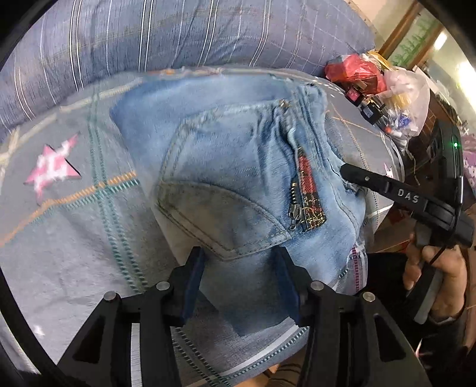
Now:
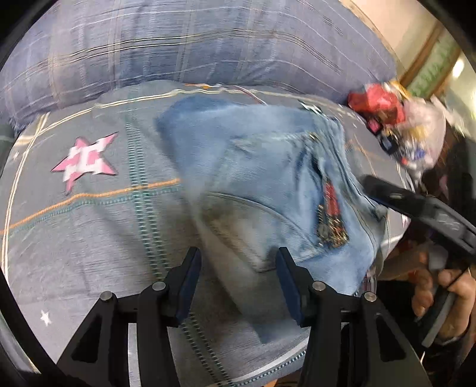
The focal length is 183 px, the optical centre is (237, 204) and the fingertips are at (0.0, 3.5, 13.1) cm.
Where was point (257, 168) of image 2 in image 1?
[214, 147]
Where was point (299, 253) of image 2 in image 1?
[269, 239]
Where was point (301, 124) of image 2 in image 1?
[267, 91]
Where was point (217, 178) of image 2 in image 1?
[169, 164]
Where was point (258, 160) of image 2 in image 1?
[214, 138]
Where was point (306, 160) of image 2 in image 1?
[274, 131]
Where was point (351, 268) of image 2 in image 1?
[328, 251]
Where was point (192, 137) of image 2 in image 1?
[142, 124]
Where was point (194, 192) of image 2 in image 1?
[147, 183]
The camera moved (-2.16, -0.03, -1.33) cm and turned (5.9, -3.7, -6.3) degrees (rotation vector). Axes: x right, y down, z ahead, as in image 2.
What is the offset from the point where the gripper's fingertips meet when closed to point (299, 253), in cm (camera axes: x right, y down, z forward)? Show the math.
Match in image 1: (269, 239)
Lens distortion: too large to triangulate
Depth ≈ 12.4 cm
Right of the camera ≈ 4.5 cm
Down from the camera ≈ 3.5 cm
Offset = (right, down, depth) - fingertips = (4.5, 3.5, 12.4) - (0.0, 3.5, 13.1) = (4.5, 0.0, -0.7) cm
Between the fingers? maybe
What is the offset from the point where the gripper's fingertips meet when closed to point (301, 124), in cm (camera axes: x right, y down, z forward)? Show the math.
Match in image 1: (267, 91)
Lens distortion: too large to triangulate
Depth ≈ 16.9 cm
Right of the camera ≈ 6.7 cm
Down from the camera ≈ -8.3 cm
Offset = (right, down, depth) - fingertips = (6.7, -8.3, 16.9) - (0.0, 3.5, 13.1) = (6.7, -11.8, 3.8) cm
Between the fingers? no
